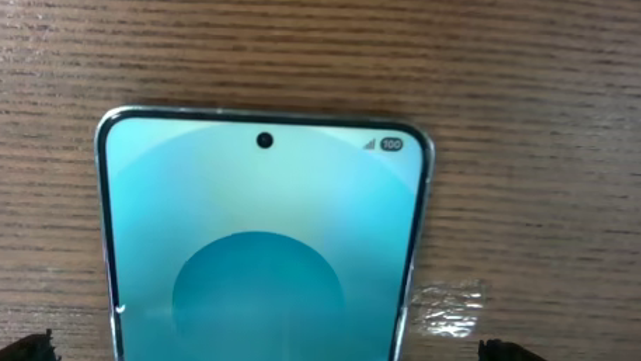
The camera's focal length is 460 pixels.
(1) What's the range from the camera to point <355, 24>? Measure in centimeters.
Solution: 9.7 centimeters
(2) what's the real distance point <342, 139> to point <190, 193>
Measure in centimeters.
Solution: 3.4 centimeters
(3) what depth is point <342, 139> at
Measure in centimeters.
Solution: 9.5 centimeters
(4) In terms of distance from the camera, does point <190, 193> exceed point <546, 298>? Yes or no?
Solution: no
(5) Give me the range from the camera to point <309, 312>. Measure in centimeters.
Solution: 10.8 centimeters
(6) How far does point <63, 339> lie from the point of view of this shot? Measure in centimeters.
Solution: 11.2 centimeters
(7) How far is point <366, 120> from me, looking through this camera? Measure in centimeters.
Solution: 9.7 centimeters
